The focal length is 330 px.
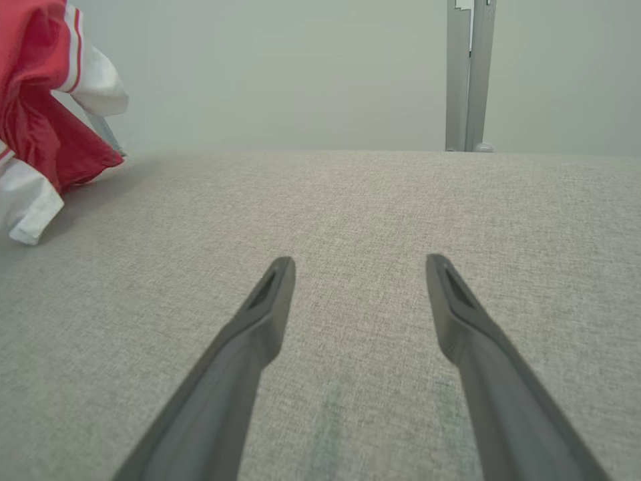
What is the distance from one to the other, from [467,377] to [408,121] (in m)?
0.64

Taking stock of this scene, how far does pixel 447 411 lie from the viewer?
13.0 cm

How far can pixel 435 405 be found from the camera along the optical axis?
0.13 metres

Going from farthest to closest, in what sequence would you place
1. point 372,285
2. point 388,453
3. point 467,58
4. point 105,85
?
point 467,58
point 105,85
point 372,285
point 388,453

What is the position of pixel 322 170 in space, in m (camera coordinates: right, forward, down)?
(0.003, 0.342, -0.072)

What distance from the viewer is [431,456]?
0.12 metres

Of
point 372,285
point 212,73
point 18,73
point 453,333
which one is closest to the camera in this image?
point 453,333

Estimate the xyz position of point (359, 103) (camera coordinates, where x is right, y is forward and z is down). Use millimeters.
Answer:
(80, 660, -275)

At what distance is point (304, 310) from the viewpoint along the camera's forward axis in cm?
18.7

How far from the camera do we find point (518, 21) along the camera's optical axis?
47.8 cm

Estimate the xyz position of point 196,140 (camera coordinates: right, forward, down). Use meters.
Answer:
(-0.332, 0.918, -0.270)

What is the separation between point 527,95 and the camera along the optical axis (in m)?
0.53

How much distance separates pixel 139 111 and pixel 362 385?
104.2 centimetres

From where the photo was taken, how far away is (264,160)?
404 mm

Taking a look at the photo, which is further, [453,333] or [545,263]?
[545,263]

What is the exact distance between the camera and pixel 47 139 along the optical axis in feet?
1.09

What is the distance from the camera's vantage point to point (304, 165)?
36.6 centimetres

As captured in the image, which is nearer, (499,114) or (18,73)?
(18,73)

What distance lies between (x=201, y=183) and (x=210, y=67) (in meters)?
0.53

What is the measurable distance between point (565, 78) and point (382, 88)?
306 mm

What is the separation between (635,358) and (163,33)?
3.130 ft

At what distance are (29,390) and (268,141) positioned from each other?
27.73 inches

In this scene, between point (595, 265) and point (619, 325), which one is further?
point (595, 265)
